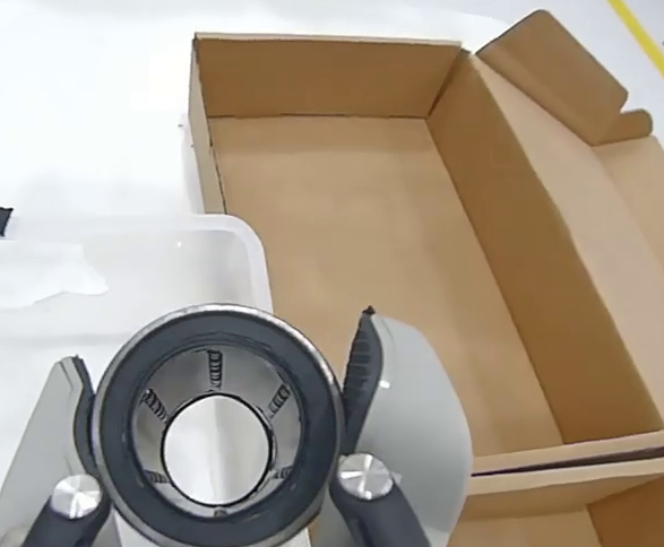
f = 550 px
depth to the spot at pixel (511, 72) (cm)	48.2
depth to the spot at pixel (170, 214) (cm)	37.7
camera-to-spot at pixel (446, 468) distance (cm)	10.0
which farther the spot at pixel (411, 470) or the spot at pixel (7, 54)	spot at pixel (7, 54)
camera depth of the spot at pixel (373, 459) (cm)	9.3
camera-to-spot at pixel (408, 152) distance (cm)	47.3
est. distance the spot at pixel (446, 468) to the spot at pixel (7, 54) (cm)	48.8
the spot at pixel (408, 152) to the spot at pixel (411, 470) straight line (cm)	39.8
